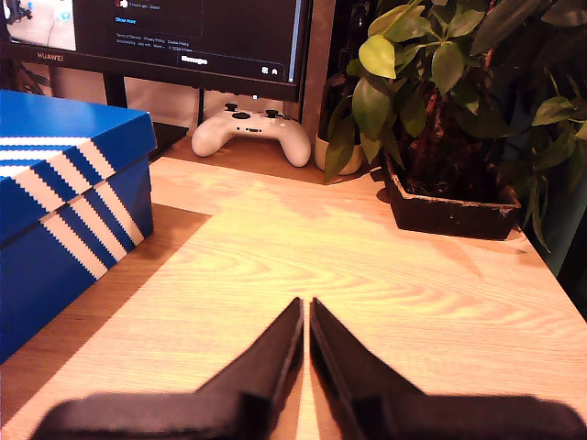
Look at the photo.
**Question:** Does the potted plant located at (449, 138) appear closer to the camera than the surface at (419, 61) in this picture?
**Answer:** nope

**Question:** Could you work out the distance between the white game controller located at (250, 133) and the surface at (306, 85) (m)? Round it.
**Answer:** 0.10

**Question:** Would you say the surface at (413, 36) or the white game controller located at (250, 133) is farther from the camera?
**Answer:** white game controller located at (250, 133)

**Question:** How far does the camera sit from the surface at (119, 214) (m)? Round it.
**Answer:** 0.34

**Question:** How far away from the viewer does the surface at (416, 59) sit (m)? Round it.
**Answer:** 0.39

